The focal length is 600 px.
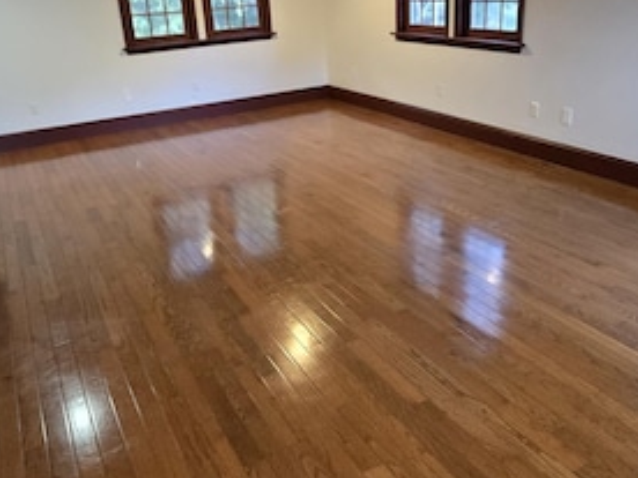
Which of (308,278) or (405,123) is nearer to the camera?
(308,278)

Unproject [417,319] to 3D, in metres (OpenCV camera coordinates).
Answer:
(0.44, 0.35, 2.71)

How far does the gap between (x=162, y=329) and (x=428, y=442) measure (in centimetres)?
133

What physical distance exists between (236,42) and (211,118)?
3.04 feet

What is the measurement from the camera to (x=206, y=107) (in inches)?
272

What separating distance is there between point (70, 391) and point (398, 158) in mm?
3403

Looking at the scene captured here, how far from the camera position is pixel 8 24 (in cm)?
575

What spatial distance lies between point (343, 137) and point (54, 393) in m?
3.96

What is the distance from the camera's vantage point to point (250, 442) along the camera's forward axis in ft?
6.80

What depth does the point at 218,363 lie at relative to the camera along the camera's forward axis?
8.19 ft

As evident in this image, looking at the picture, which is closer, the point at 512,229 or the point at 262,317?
the point at 262,317

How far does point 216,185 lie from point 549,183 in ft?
8.11

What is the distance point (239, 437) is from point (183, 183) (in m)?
2.97

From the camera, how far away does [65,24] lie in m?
5.99

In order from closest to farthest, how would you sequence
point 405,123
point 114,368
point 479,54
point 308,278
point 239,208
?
point 114,368 < point 308,278 < point 239,208 < point 479,54 < point 405,123

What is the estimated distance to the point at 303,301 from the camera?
2.93m

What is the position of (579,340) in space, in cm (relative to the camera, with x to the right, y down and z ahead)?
(108, 41, 251)

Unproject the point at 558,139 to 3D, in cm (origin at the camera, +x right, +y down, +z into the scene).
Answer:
(187, -79, 465)

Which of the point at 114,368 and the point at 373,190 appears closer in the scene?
the point at 114,368

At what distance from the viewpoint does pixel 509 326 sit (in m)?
2.63

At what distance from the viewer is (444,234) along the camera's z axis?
356 cm

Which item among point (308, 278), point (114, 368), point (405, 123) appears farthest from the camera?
point (405, 123)

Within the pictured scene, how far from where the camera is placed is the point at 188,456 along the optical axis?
2.03m
